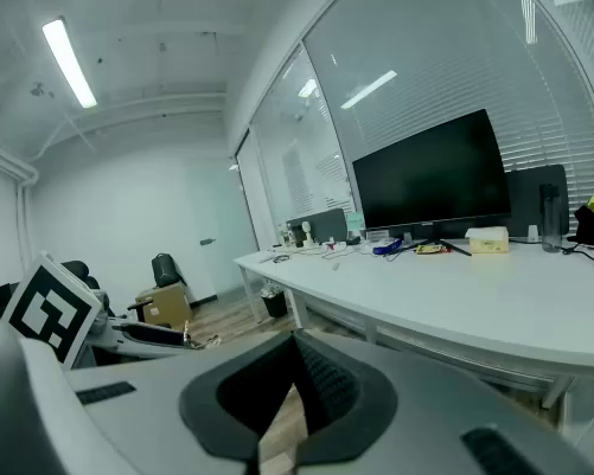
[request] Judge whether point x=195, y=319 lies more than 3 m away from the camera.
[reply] No
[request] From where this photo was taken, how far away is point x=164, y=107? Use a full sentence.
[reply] The range from the camera to point x=164, y=107 is 2.24 m.
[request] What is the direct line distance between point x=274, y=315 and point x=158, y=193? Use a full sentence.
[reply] The 3D distance between point x=274, y=315 and point x=158, y=193 comes to 2.53 m.
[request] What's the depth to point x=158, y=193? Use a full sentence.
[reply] The camera depth at point x=158, y=193 is 2.35 m.
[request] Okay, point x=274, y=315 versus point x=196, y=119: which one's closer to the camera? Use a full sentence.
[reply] Weighing point x=274, y=315 against point x=196, y=119 for camera distance, the nearer is point x=274, y=315.
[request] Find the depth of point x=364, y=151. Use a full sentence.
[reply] The distance between the lens and point x=364, y=151 is 0.93 m.
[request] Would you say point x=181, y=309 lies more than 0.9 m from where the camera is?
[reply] Yes
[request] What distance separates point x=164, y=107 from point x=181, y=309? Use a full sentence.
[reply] Measured in 3D, the distance from point x=164, y=107 to point x=181, y=309 is 3.33 m.
